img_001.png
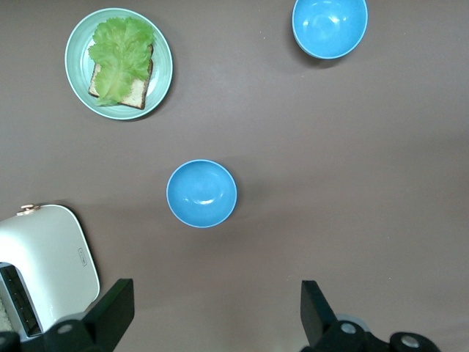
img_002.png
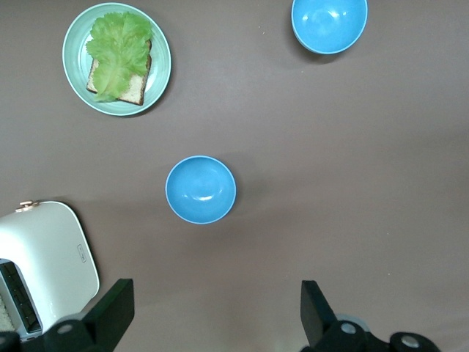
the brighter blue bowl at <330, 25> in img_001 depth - 55 centimeters
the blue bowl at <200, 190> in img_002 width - 14 centimeters
